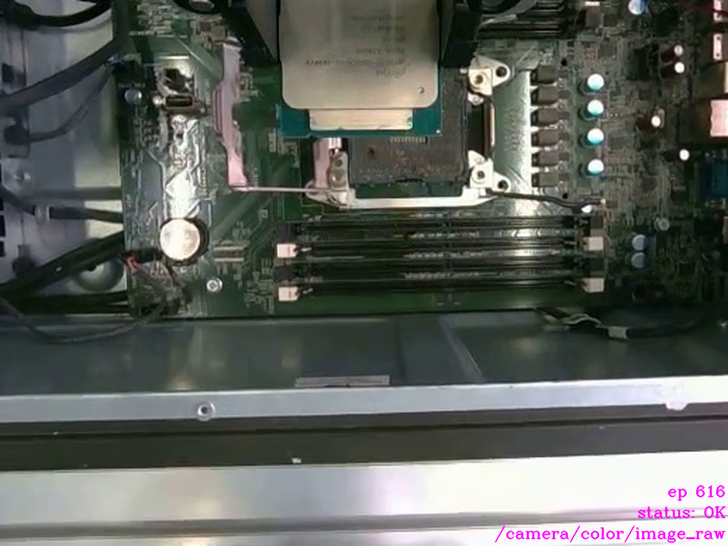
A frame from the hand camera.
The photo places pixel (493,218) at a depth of 27.7 cm.
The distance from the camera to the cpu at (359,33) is 15.0 cm.
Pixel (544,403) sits 13.5 cm from the camera.
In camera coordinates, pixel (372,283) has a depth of 28.2 cm.
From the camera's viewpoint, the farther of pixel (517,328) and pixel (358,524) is pixel (358,524).
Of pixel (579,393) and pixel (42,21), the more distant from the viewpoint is pixel (42,21).
